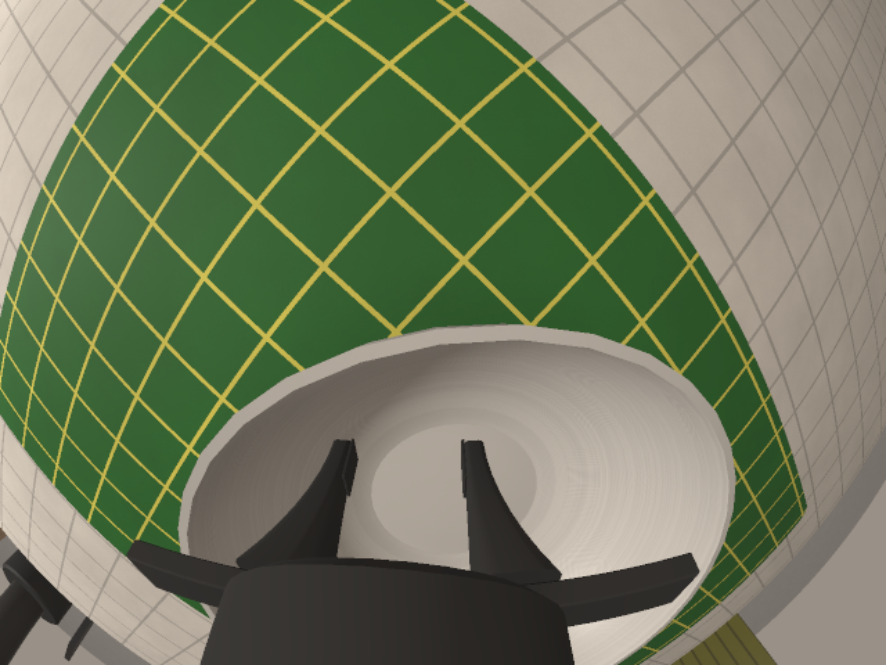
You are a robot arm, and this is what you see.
Operator: tool tip to the surface at (559, 489), in tool frame
Spell it out.
Robot: right sixty-three millimetres, then down fifty-eight millimetres, then forward thirty millimetres
Operator: can u tell if the bowl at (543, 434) is left or right of gripper
Robot: right
Operator: Looking at the gripper, is the surface at (86, 290) off to its left or its right?
Robot: left
